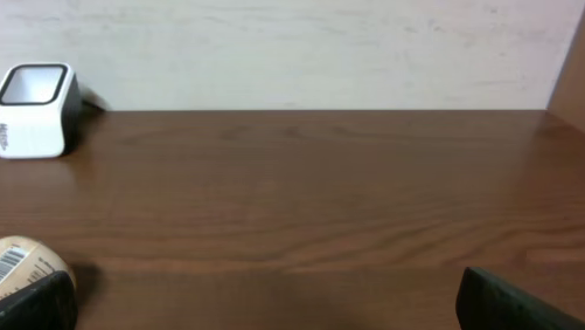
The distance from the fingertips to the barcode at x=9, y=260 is 21.0 cm.
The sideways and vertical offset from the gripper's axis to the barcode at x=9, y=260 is 15.7 cm to the left and 7.8 cm down.
